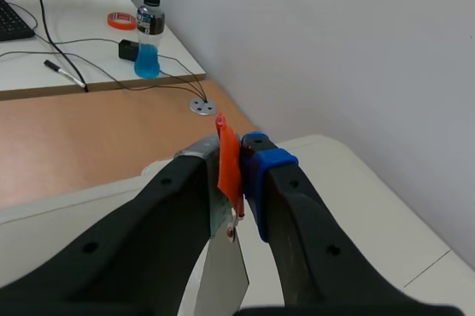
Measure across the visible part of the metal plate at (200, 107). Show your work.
True size ~ 7.4 cm
Opposite edges: (190, 103), (216, 111)
Apparent size = sqrt((216 - 190)**2 + (111 - 103)**2) = 27 px
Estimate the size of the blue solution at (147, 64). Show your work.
True size ~ 9.1 cm
Opposite edges: (147, 44), (147, 78)
Apparent size = 78 - 44 = 34 px
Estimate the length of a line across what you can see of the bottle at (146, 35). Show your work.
True size ~ 5.7 cm
Opposite edges: (138, 35), (160, 36)
Apparent size = sqrt((160 - 138)**2 + (36 - 35)**2) = 22 px
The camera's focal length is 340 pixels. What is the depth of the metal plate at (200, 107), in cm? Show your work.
Depth = focal length * true size / apparent size = 340 * 7.4 / 27 = 93.2 cm
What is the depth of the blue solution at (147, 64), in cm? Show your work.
Depth = focal length * true size / apparent size = 340 * 9.1 / 34 = 91.0 cm
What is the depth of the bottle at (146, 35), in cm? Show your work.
Depth = focal length * true size / apparent size = 340 * 5.7 / 22 = 88.1 cm
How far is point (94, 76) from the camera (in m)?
0.860
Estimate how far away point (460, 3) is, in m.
0.468
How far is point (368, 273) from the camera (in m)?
0.061
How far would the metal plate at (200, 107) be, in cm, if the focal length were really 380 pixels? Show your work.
Depth = focal length * true size / apparent size = 380 * 7.4 / 27 = 104.1 cm
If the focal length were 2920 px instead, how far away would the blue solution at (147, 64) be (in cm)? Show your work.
Depth = focal length * true size / apparent size = 2920 * 9.1 / 34 = 781.5 cm
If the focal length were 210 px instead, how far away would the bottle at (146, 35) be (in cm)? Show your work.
Depth = focal length * true size / apparent size = 210 * 5.7 / 22 = 54.4 cm
